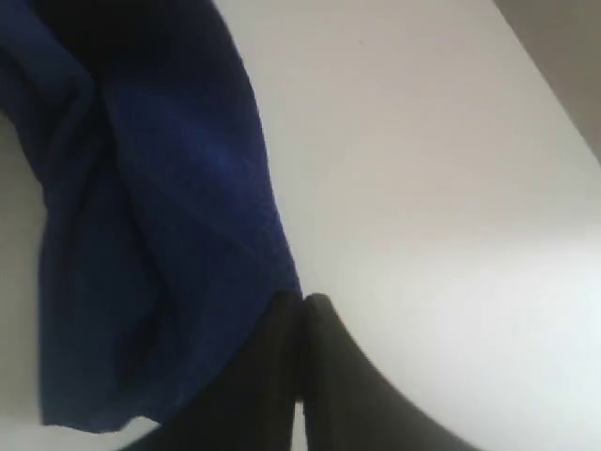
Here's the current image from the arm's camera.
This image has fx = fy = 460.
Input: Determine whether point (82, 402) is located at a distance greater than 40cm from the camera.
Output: No.
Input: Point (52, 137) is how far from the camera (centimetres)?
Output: Roughly 26.2cm from the viewpoint.
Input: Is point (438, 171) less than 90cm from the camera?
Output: Yes.
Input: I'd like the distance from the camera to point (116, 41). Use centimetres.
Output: Close to 27.8cm.
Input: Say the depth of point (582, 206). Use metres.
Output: Roughly 0.456m.
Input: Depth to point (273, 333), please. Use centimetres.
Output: Its depth is about 9.3cm.
